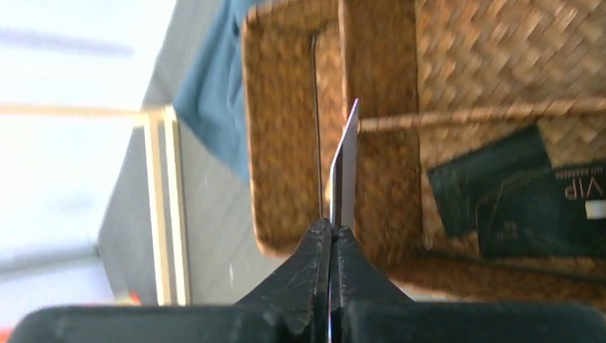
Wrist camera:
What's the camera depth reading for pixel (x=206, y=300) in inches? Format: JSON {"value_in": 22.8}
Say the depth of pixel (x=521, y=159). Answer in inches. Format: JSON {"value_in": 10.0}
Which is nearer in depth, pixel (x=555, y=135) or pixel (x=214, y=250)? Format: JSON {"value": "pixel (x=555, y=135)"}
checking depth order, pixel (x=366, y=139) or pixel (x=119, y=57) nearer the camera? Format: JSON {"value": "pixel (x=366, y=139)"}
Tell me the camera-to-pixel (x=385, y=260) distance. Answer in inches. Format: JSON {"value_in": 11.3}
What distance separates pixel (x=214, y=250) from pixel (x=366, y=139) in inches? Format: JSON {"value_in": 13.3}
